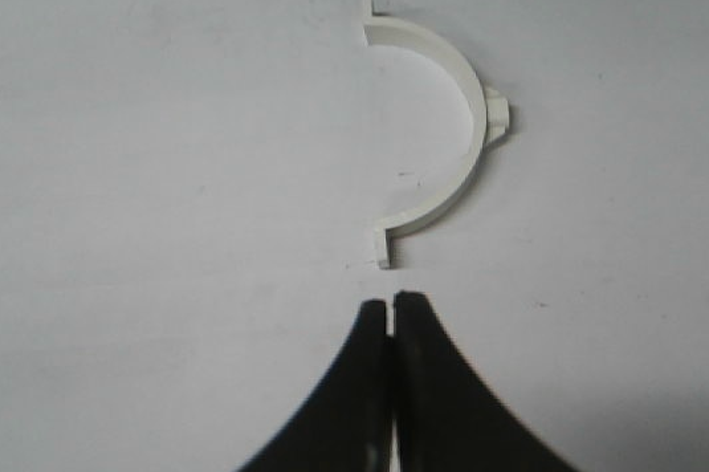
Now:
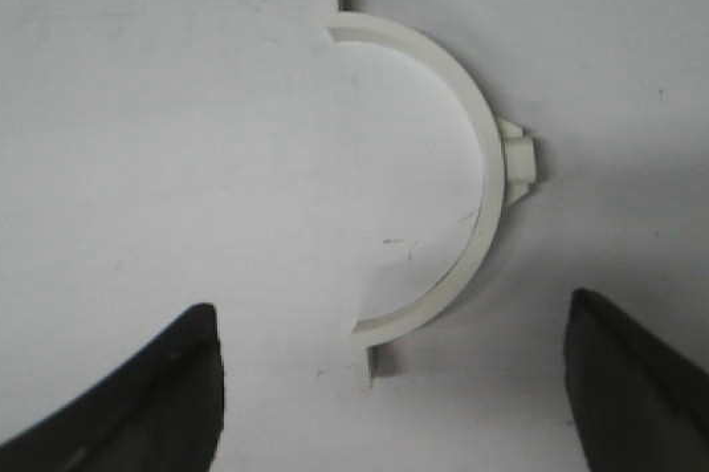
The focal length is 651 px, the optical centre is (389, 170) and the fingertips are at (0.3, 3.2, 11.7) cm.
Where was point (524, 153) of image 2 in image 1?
[501, 103]
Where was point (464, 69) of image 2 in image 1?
[459, 51]
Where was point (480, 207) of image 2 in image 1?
[469, 149]
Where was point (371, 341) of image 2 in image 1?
[387, 224]
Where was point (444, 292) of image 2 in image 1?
[441, 195]
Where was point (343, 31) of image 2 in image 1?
[376, 30]
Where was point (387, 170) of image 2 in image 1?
[402, 127]
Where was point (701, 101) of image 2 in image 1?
[631, 83]
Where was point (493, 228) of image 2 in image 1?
[477, 155]
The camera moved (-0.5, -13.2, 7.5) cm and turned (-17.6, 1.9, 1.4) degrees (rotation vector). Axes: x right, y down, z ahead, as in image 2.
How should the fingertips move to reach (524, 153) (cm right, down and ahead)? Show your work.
In image 1: (501, 103)
Lens distortion: small
Without the rotation = (501, 103) rotated by (17.6, -1.9, -1.4) degrees = (483, -115)
Disparity in y = -115 - 153 = -268 px
Pixels from centre = -115 - 170 = -285 px
Depth = (focal length · move down - pixels from centre · move ahead) / disparity = (651 · (-13.2) - (-285) · 7.5) / (-268) = (-8593.2 - (-2137.5)) / (-268) = -6455.7 / (-268) = 24.1 cm
Right of the camera = (x - centre x) · depth / focal length = (524 - 389) · 24.1 / 651 = 5.0 cm
Down from the camera = (y - centre y) · depth / focal length = (153 - 170) · 24.1 / 651 = -0.6 cm
From the fingertips = (right, down, depth) - fingertips = (5.0, -0.6, 24.1) - (0.3, 3.2, 11.7) = (4.7, -3.8, 12.4) cm
Between the fingers? no
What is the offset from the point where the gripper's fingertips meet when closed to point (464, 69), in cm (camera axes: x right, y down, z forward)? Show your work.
In image 1: (459, 51)
Lens distortion: small
Without the rotation = (459, 51) rotated by (17.6, -1.9, -1.4) degrees = (438, -176)
Disparity in y = -176 - 69 = -245 px
Pixels from centre = -176 - 170 = -346 px
Depth = (focal length · move down - pixels from centre · move ahead) / disparity = (651 · (-13.2) - (-346) · 7.5) / (-245) = (-8593.2 - (-2595)) / (-245) = -5998.2 / (-245) = 24.5 cm
Right of the camera = (x - centre x) · depth / focal length = (464 - 389) · 24.5 / 651 = 2.8 cm
Down from the camera = (y - centre y) · depth / focal length = (69 - 170) · 24.5 / 651 = -3.8 cm
From the fingertips = (right, down, depth) - fingertips = (2.8, -3.8, 24.5) - (0.3, 3.2, 11.7) = (2.5, -7.0, 12.8) cm
Between the fingers? no
